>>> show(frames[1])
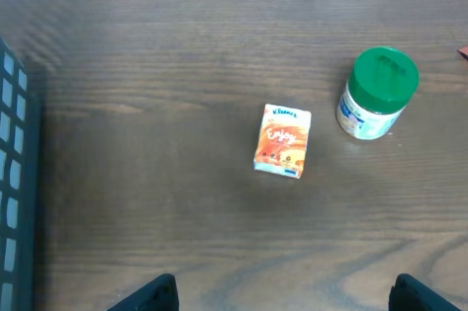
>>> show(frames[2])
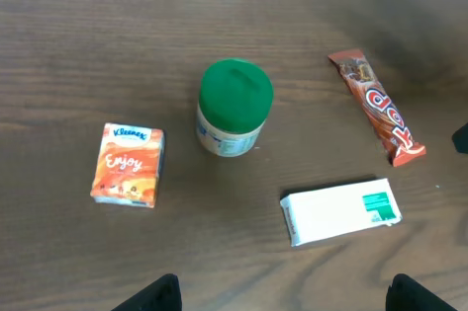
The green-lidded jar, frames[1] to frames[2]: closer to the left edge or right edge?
Left edge
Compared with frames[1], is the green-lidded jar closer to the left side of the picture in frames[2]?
Yes
